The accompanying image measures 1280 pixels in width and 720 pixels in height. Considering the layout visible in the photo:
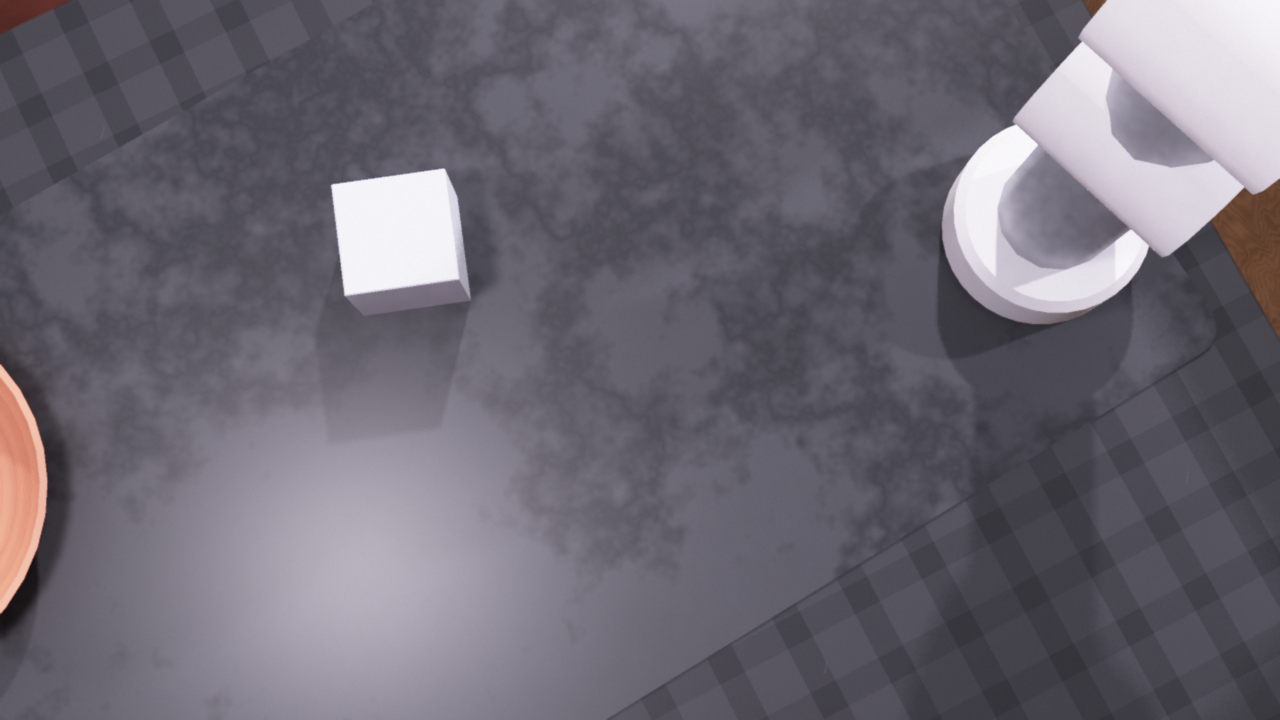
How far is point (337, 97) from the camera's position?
2.319 feet

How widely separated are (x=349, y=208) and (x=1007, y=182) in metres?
0.266

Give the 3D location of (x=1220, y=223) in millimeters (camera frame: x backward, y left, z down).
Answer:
(-1078, -387, -91)

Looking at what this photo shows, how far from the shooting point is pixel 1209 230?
0.699m

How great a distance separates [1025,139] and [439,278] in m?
0.247

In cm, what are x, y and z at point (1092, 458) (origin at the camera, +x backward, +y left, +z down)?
(-68.4, -19.1, 4.2)

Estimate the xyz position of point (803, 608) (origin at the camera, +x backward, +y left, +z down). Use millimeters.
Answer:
(-675, -68, 104)

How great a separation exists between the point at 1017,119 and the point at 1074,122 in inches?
0.94

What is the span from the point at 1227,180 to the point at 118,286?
45.0cm

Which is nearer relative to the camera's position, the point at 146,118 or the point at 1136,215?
the point at 1136,215

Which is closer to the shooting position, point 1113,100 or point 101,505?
point 1113,100

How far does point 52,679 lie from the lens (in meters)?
0.669

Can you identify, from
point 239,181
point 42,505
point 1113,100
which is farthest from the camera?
point 239,181

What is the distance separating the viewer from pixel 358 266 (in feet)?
2.127

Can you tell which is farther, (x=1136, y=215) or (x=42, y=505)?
(x=42, y=505)

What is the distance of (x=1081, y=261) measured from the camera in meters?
0.650

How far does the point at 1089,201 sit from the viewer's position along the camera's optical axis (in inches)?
22.27

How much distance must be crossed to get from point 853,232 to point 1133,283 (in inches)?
4.79

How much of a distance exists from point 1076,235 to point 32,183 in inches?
17.27

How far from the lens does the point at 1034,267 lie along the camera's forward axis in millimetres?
660

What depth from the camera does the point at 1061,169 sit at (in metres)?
0.567

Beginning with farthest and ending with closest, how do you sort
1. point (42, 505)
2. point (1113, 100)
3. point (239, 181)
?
1. point (239, 181)
2. point (42, 505)
3. point (1113, 100)

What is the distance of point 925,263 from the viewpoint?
2.282 feet
